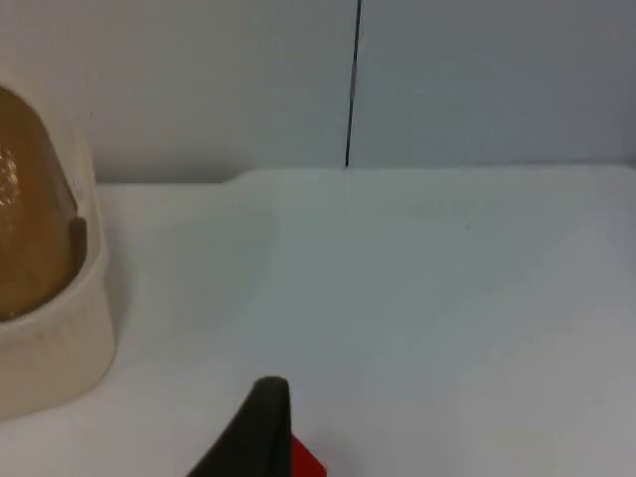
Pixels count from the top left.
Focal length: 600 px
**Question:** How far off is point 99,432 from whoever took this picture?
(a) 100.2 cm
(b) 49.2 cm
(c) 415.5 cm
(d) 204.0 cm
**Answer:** (b)

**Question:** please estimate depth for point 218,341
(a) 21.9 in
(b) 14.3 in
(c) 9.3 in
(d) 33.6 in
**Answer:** (a)

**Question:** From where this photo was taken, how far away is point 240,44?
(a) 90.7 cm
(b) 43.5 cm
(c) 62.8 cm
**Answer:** (c)

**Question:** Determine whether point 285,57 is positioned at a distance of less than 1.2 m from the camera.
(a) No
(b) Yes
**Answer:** (b)

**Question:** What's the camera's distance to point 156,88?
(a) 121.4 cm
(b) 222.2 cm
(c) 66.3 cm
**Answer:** (c)

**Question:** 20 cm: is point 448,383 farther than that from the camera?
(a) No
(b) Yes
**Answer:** (b)

